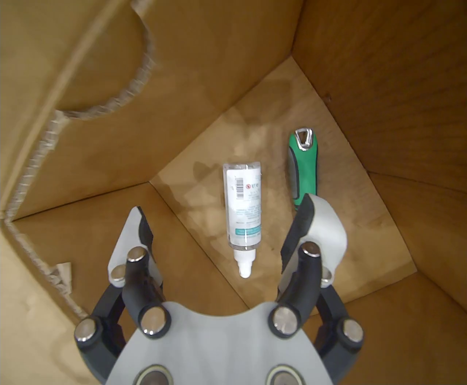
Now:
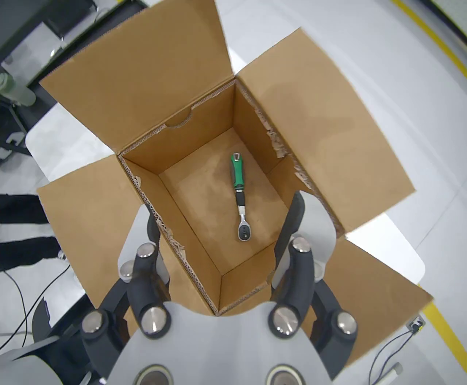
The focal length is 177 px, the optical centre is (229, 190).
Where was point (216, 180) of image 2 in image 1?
hidden
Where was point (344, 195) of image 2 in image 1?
out of view
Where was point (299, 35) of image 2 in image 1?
out of view
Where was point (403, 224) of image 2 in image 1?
out of view
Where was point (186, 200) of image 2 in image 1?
[203, 223]
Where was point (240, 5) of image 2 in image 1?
out of view
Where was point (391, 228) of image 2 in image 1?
out of view
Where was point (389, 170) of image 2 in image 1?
out of view
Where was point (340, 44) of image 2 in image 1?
out of view
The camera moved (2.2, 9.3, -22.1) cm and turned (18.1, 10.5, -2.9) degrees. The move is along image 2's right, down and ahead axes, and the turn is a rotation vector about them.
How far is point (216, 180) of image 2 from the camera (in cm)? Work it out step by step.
In image 1: hidden, so can't triangulate
Depth ≈ 43.4 cm
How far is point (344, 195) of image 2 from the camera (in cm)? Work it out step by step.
In image 1: out of view, so can't triangulate
Depth ≈ 25.4 cm
